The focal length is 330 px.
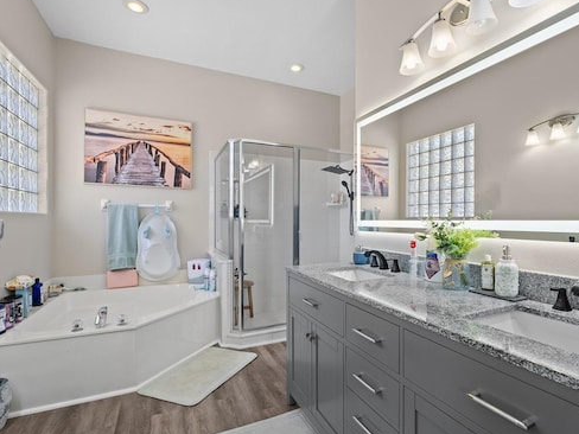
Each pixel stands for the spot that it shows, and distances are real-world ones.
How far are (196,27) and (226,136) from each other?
119 cm

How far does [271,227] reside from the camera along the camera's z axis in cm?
342

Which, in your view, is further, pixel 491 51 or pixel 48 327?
pixel 48 327

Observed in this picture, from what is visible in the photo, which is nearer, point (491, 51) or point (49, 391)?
point (491, 51)

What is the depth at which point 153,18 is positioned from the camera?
117 inches

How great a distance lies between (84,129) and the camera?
344 centimetres

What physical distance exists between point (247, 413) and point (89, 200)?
2628 mm

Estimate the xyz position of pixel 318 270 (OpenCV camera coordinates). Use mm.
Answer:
(183, 321, 1935)

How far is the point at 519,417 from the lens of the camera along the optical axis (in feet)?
2.21

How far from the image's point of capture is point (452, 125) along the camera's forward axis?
5.14ft

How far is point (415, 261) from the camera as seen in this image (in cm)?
168

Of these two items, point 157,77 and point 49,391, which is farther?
point 157,77

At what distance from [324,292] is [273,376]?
4.14 feet

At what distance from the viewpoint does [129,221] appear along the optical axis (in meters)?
3.51

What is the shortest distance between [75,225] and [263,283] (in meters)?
1.94

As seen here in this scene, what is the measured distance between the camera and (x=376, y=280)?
1680mm

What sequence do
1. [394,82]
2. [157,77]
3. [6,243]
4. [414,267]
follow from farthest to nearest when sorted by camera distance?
1. [157,77]
2. [6,243]
3. [394,82]
4. [414,267]

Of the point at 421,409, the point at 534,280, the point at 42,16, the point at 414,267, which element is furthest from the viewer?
the point at 42,16

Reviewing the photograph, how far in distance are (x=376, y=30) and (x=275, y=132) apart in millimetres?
2156

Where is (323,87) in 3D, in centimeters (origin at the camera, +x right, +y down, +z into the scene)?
(46, -168, 418)

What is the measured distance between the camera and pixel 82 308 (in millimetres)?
3235

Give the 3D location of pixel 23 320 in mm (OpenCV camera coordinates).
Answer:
(-1871, 737, 2528)

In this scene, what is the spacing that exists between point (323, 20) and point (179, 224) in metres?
2.51
